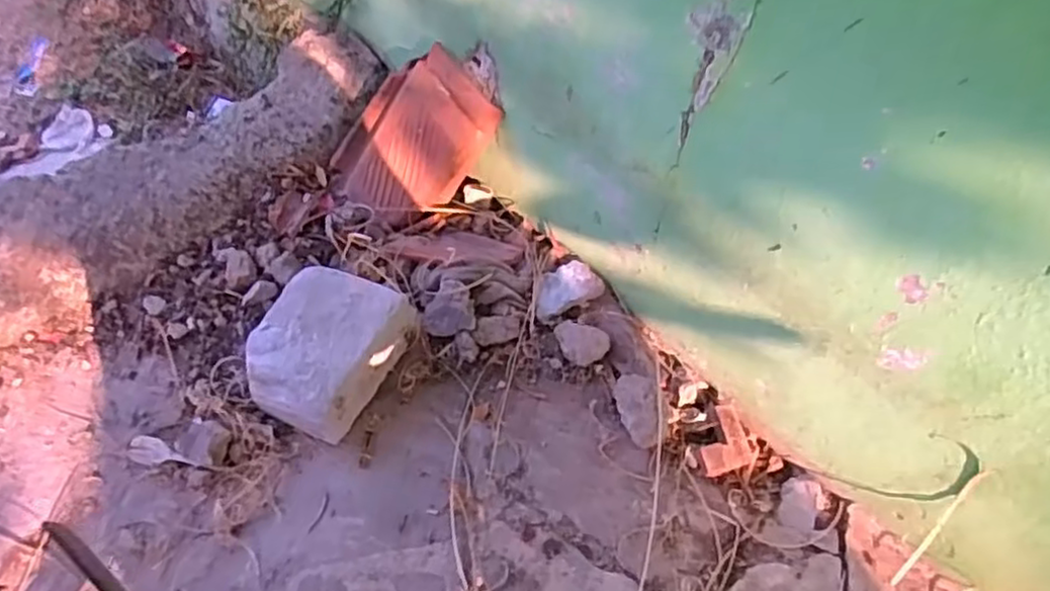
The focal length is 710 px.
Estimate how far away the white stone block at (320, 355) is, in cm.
105.6
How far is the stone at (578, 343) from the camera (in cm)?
111.5
